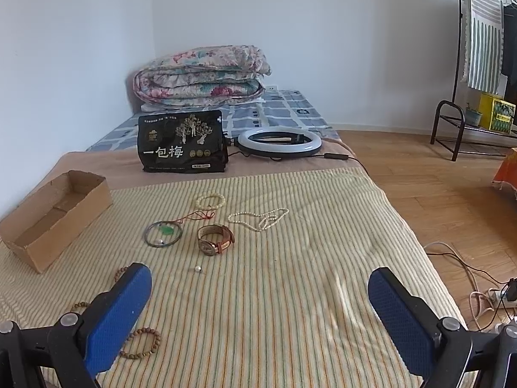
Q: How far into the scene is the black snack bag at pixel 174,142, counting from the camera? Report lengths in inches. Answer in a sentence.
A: Measured from the camera, the black snack bag at pixel 174,142 is 25.3 inches away.
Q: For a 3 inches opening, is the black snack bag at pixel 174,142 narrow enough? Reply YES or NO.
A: NO
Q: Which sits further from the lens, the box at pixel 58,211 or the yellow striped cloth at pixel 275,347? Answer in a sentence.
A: Between the yellow striped cloth at pixel 275,347 and the box at pixel 58,211, the more distant from the lens is the box.
